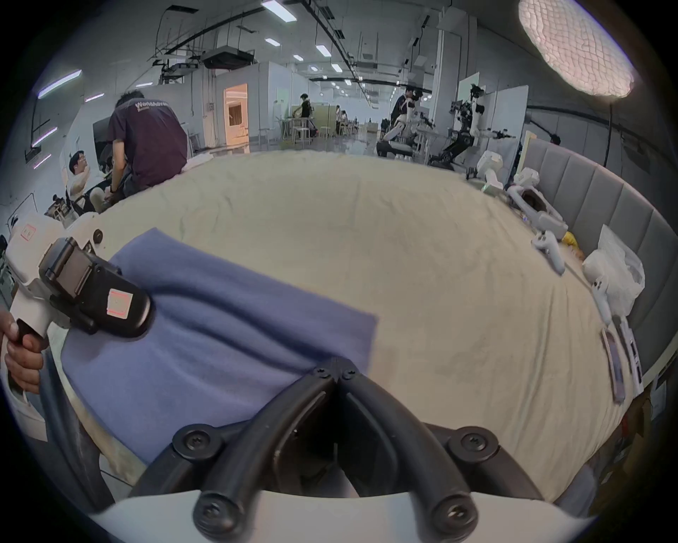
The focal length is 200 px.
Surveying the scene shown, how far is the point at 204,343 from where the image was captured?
140mm

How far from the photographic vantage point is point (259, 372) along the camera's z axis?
5.13 inches

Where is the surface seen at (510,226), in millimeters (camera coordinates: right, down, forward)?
(453, -121, 398)

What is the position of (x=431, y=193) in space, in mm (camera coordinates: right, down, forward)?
(248, -211, 479)

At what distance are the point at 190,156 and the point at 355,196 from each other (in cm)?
273.8

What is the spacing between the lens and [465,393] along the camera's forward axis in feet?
0.408

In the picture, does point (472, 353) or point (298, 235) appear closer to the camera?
point (472, 353)

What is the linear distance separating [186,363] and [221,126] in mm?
8185

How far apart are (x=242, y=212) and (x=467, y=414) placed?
411 mm

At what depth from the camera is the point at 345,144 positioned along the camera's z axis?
464.2 centimetres

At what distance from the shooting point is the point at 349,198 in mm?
387

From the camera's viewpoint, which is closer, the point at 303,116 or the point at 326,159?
the point at 326,159

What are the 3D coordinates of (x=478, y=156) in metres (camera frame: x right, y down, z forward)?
(2.405, -1.998, 2.552)

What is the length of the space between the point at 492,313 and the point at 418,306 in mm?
100

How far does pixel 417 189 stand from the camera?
49.1 centimetres

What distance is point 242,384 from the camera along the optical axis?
12.3 centimetres

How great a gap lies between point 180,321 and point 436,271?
11.52 inches

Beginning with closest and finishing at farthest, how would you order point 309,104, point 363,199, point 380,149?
1. point 363,199
2. point 380,149
3. point 309,104

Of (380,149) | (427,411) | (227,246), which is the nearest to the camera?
(427,411)

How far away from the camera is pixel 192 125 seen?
14.325 feet

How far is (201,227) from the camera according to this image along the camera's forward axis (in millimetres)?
282

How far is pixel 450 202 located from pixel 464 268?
0.932ft

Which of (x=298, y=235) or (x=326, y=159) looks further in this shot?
(x=326, y=159)
